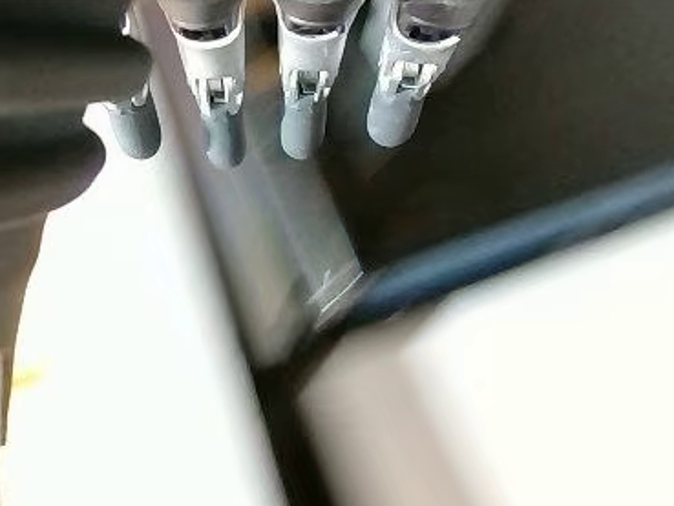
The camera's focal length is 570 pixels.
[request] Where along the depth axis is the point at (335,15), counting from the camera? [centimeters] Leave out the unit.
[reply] 14.3
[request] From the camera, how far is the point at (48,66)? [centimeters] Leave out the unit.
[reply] 5.3
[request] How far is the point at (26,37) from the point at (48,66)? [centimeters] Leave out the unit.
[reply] 0.3
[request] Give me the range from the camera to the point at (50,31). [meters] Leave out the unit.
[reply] 0.053
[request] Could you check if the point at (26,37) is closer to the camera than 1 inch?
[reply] No
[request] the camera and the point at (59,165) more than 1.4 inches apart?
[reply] Yes
